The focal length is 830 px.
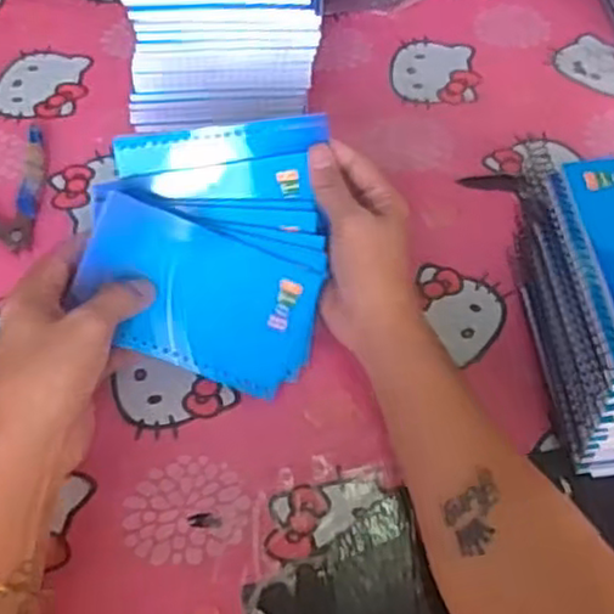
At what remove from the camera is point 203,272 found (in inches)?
19.86

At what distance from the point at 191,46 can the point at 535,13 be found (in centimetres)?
31.6

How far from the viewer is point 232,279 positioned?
507 millimetres

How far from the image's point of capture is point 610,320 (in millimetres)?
392

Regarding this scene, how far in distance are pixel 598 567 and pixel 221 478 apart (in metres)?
0.214

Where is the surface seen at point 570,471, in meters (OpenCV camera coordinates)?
(0.153, 0.094, 0.471)

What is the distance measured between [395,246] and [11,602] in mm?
267

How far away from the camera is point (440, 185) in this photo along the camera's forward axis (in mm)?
603

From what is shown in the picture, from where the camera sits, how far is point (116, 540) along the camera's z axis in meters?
0.466

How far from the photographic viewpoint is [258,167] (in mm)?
518

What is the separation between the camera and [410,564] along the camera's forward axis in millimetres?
445

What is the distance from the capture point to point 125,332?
496 millimetres

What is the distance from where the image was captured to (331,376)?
0.512 metres

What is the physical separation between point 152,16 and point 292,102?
118 millimetres

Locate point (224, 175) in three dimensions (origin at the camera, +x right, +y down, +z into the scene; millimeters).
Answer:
(-50, -82, 519)

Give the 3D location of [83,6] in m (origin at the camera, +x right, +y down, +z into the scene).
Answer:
(-0.197, -0.270, 0.755)
